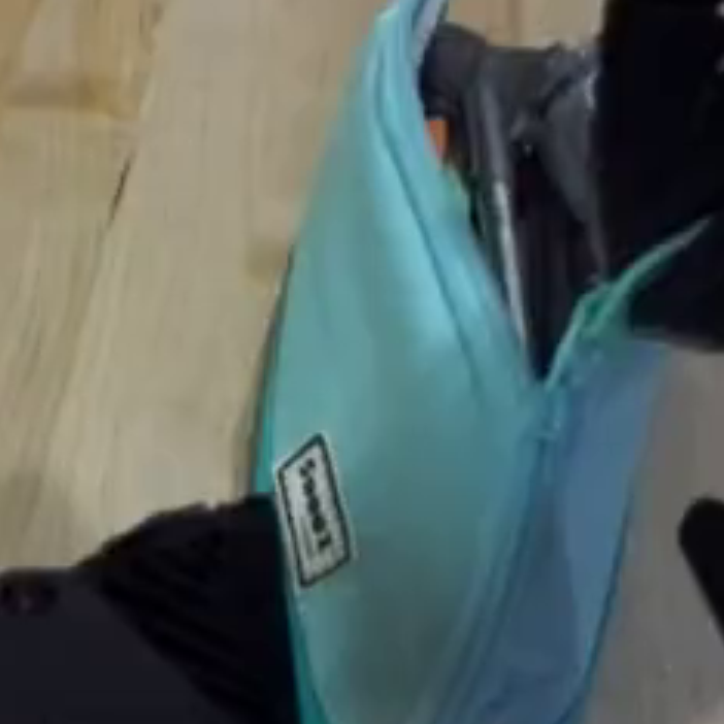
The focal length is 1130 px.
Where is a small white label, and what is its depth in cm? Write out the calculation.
Location: (310, 487)
Edge pixels: (299, 451), (327, 578)
Span in pixels = √((327 - 299)² + (578 - 451)²) = 130 px
Actual span ≈ 3.1 cm
Depth = focal length × actual span / span in pixels = 1130 × 3.1 / 130 = 26.9 cm
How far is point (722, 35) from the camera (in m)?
0.158
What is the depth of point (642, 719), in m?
0.276
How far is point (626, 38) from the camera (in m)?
0.168
